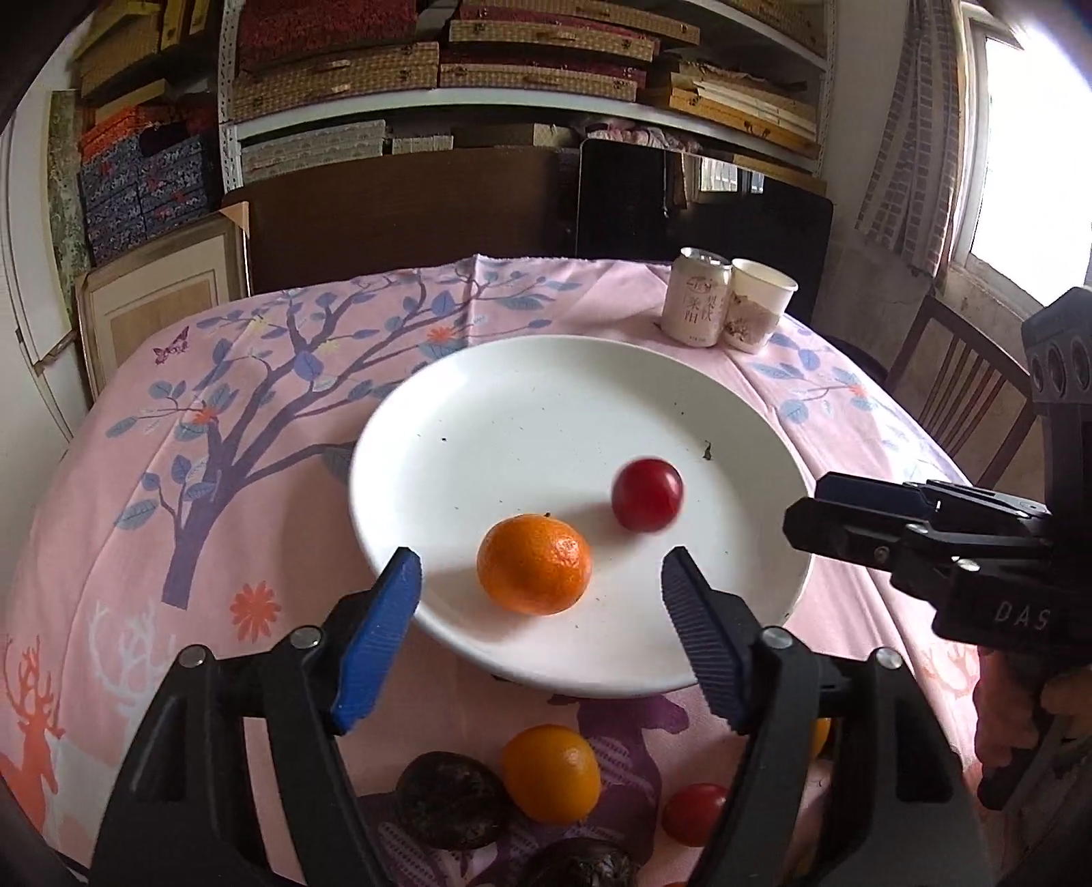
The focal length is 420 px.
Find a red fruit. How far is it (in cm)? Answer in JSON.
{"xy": [646, 497], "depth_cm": 19.8}
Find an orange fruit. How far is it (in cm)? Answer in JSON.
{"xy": [532, 559], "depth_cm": 15.2}
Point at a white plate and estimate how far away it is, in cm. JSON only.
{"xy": [532, 423], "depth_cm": 27.6}
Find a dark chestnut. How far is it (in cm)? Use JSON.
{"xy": [452, 802], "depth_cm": 10.3}
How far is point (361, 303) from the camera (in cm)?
40.6
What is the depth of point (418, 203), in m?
0.88
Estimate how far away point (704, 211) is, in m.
0.98
